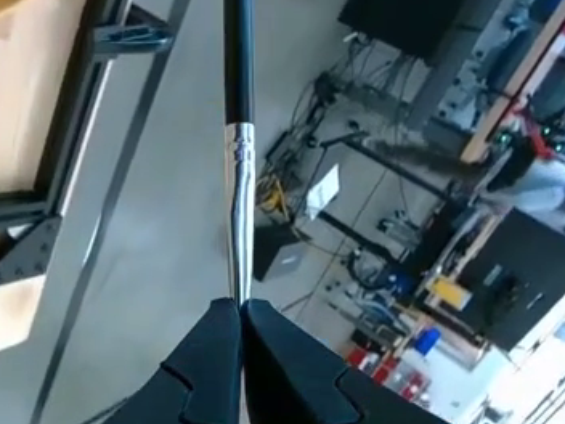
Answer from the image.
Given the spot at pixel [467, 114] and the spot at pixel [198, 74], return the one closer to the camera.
the spot at pixel [198, 74]
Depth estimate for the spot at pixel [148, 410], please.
approximately 0.06m
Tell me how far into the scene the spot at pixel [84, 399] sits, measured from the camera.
approximately 2.65m
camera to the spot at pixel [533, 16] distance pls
approximately 3.09m
